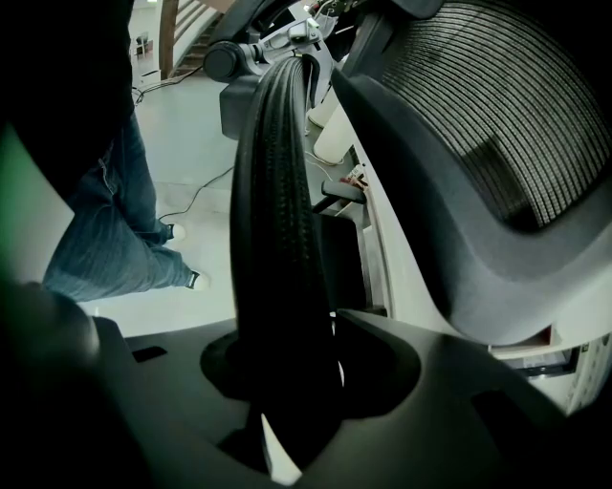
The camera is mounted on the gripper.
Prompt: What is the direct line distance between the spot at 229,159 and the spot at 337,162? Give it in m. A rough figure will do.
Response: 0.93 m.

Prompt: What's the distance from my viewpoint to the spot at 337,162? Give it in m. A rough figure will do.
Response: 1.26 m.

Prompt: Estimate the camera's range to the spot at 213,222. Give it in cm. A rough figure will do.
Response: 96 cm.

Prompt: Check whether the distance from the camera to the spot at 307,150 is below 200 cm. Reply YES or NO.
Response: YES.

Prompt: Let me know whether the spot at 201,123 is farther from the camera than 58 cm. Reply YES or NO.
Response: YES.

